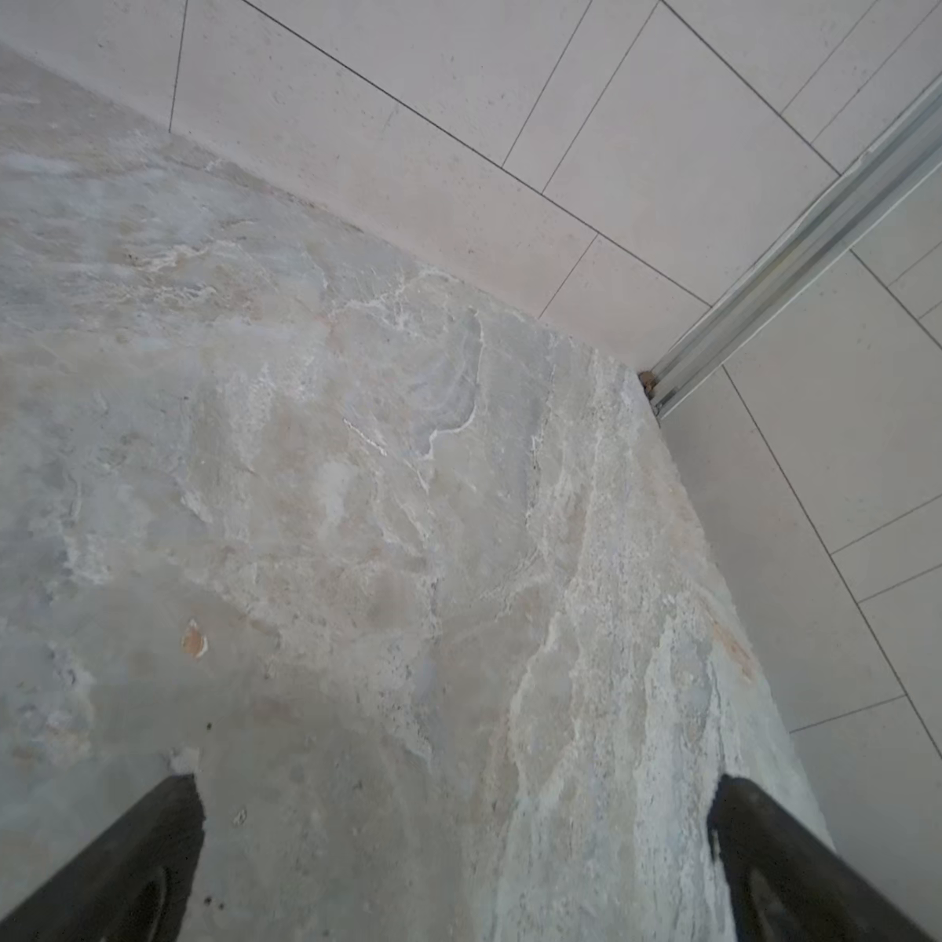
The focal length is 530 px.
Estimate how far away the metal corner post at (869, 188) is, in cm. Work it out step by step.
Real size ≈ 4.5 cm
Edge pixels: (849, 167), (890, 210)
Apparent size = √((890 − 849)² + (210 − 167)²) = 59 px
Distance from the camera = focal length × real size / apparent size = 530 × 4.5 / 59 = 40.4 cm
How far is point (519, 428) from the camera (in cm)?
34.8
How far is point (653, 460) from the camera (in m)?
0.422
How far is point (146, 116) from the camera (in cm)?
33.8
